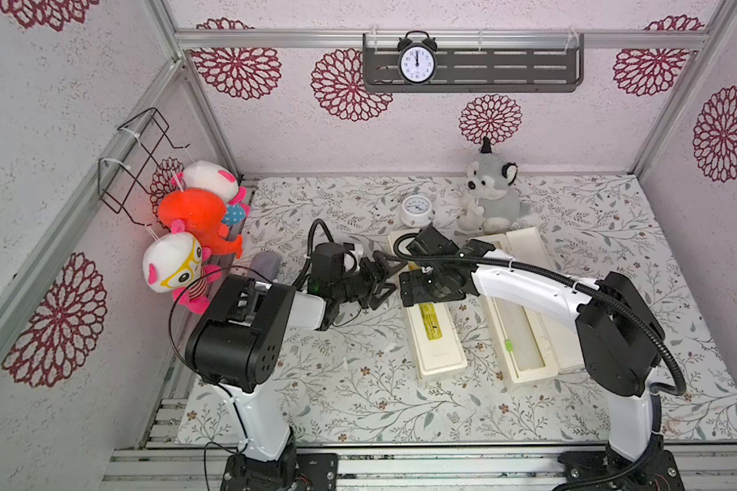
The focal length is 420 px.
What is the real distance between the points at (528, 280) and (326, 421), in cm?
51.0
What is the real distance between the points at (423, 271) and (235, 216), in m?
0.536
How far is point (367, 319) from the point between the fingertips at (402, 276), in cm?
12.6
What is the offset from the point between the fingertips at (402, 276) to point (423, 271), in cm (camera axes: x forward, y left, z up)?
-12.5, -4.6, 2.7
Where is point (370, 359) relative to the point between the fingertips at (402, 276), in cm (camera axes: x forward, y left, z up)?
-5.9, 6.5, -16.7
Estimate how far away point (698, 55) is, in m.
0.970
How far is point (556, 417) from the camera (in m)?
0.825
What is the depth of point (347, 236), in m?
1.106
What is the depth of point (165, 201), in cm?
91.5
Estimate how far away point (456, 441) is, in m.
0.803
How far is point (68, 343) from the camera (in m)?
0.687
